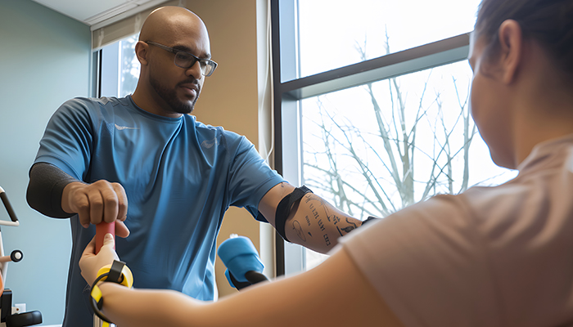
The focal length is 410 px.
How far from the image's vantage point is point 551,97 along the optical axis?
17.3 inches

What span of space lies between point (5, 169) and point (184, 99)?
233cm

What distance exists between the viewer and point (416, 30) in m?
2.15

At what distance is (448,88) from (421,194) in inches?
21.5

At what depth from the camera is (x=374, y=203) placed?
2.19 m

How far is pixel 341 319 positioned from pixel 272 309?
6 cm

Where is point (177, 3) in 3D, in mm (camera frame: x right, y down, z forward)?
(-799, -1171, 2990)

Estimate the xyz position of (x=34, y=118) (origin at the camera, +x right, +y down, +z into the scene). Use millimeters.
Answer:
(-1930, -342, 3135)

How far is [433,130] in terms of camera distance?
205 centimetres

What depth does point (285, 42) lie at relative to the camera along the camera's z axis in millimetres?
2578

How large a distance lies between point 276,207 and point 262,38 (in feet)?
5.42

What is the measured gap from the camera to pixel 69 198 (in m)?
0.87

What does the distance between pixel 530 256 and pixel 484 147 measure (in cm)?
177

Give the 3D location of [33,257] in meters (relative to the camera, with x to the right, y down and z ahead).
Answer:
(-1.84, 0.68, 2.97)

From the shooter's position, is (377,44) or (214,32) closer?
(377,44)

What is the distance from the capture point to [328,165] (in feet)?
7.79

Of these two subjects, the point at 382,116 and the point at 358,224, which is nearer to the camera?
the point at 358,224

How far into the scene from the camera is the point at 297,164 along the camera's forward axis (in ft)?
8.30

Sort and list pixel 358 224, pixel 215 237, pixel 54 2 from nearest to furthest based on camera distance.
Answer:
1. pixel 358 224
2. pixel 215 237
3. pixel 54 2

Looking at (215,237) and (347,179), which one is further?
(347,179)

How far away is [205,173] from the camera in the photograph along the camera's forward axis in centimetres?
128

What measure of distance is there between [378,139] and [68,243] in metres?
2.54

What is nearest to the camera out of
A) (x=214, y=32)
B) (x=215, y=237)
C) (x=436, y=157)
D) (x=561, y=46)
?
(x=561, y=46)
